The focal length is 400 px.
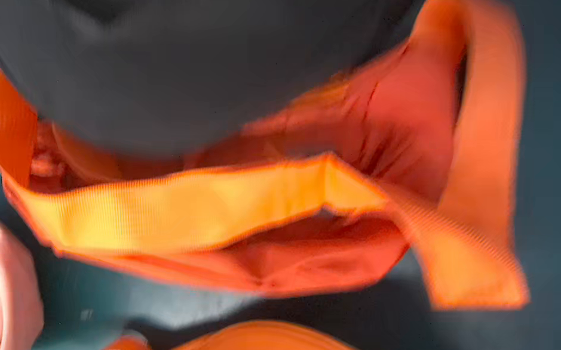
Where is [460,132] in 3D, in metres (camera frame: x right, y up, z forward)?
(0.093, 0.021, 0.249)

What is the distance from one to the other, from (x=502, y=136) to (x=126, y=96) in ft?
0.694

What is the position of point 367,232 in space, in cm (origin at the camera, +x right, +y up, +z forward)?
(4.6, -3.1, 24.3)

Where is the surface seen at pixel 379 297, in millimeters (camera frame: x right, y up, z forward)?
(58, -72, 269)

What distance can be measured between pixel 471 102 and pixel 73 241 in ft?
0.767

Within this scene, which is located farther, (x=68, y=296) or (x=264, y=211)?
(x=68, y=296)

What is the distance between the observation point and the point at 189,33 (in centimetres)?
23.3

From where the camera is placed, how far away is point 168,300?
29.0cm

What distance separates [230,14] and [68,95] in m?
0.109

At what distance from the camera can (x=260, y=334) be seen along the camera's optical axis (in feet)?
0.782

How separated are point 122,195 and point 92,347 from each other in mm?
167

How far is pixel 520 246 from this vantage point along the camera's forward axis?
0.848ft

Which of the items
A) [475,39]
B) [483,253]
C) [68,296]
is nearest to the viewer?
[483,253]

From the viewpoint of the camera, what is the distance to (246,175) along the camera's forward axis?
0.722 feet

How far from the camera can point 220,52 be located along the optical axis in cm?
23.8

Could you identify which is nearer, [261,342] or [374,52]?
[261,342]

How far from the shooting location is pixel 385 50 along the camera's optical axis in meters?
0.263

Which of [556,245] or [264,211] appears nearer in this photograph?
[264,211]

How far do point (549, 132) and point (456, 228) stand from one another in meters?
0.087

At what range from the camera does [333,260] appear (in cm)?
23.6

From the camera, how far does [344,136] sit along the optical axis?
10.29 inches

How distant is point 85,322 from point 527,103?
330 millimetres

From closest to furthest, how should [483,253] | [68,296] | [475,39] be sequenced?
[483,253] < [475,39] < [68,296]
